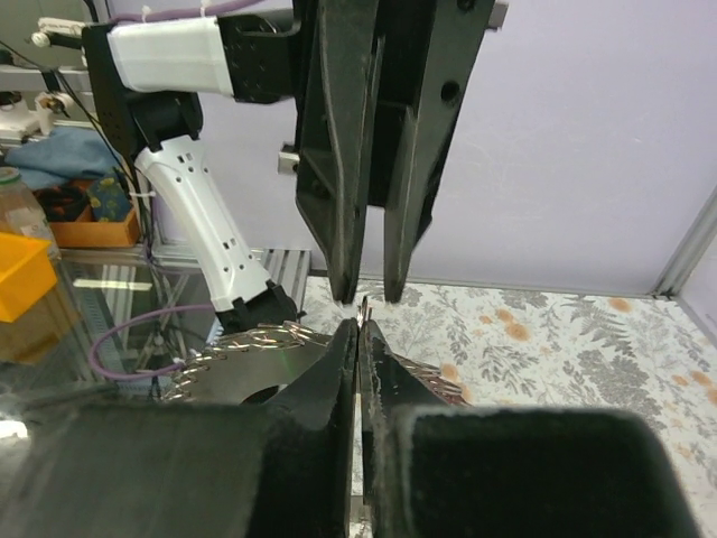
- Which one is deeper in the image, the spot at pixel (449, 518) or the spot at pixel (294, 155)? Tell me briefly.
- The spot at pixel (294, 155).
- is the spot at pixel (644, 212) behind the spot at pixel (547, 31) depth-wise
Reply YES or NO.
- YES
- I want to know how far the spot at pixel (401, 309) is from the camera. (Unit: inches) Tell me briefly.
- Estimated at 29.3 in.
- What distance separates the spot at pixel (510, 192) from the camera, in inches? Tell me briefly.
- It's roughly 30.5 in from the lens.
- Give me the direct distance from the spot at pixel (510, 192) to the spot at pixel (449, 518). (Unit: inches) Tell me briefly.
- I'd say 31.7 in.
- Tell me the distance from the camera to the spot at pixel (701, 349). (Unit: inches) Tell me briefly.
- The camera is 28.7 in from the spot at pixel (701, 349).
